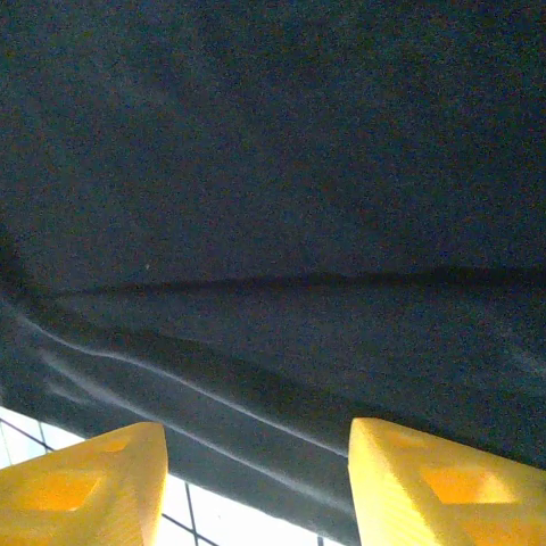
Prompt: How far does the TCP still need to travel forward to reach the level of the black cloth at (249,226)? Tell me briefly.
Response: The black cloth at (249,226) is 4.7 inches ahead.

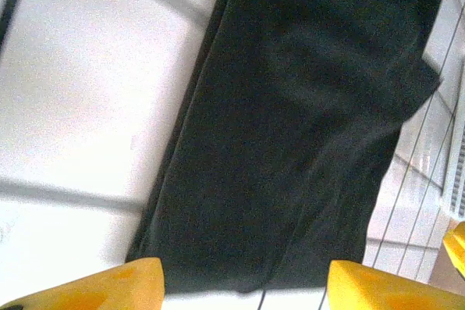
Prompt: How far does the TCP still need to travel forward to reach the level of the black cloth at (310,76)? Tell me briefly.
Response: The black cloth at (310,76) is 5.3 inches ahead.

